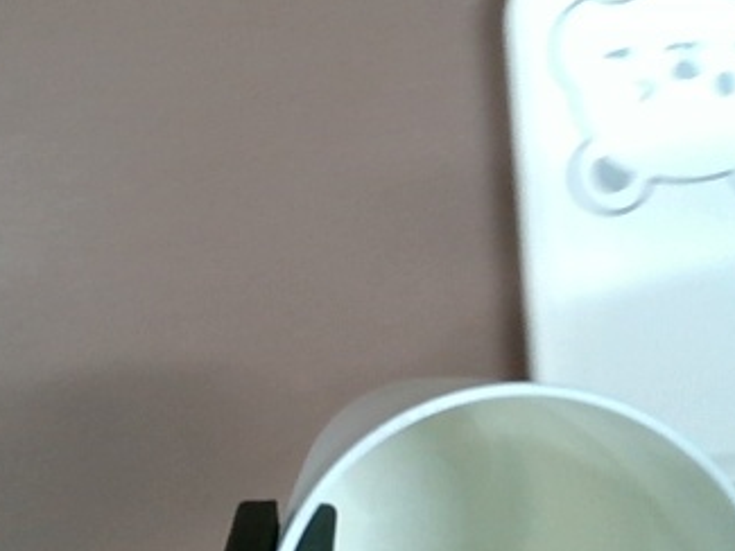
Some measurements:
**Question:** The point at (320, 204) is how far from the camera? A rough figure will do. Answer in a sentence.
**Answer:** From where the picture was taken, the point at (320, 204) is about 32 centimetres away.

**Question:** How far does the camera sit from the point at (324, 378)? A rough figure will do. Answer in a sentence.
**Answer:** The point at (324, 378) sits 33 centimetres from the camera.

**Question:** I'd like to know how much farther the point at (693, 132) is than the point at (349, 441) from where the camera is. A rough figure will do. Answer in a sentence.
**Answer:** The camera's distance to the point at (693, 132) is greater than its distance to the point at (349, 441) by 17 centimetres.

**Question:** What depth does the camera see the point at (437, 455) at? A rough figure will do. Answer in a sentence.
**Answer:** The distance between the lens and the point at (437, 455) is 21 centimetres.

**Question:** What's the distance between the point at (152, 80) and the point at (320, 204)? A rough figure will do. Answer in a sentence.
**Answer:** As the crow flies, the point at (152, 80) to the point at (320, 204) is 8 centimetres.

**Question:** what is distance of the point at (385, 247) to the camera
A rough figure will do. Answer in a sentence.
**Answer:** Judging by eye, the point at (385, 247) is 33 centimetres from the camera.

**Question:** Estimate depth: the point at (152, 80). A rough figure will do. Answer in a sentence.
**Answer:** Relative to the camera, the point at (152, 80) sits at a depth of 31 centimetres.

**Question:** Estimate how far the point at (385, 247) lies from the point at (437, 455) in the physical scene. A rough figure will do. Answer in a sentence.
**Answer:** The distance separating the point at (437, 455) and the point at (385, 247) is roughly 13 centimetres.

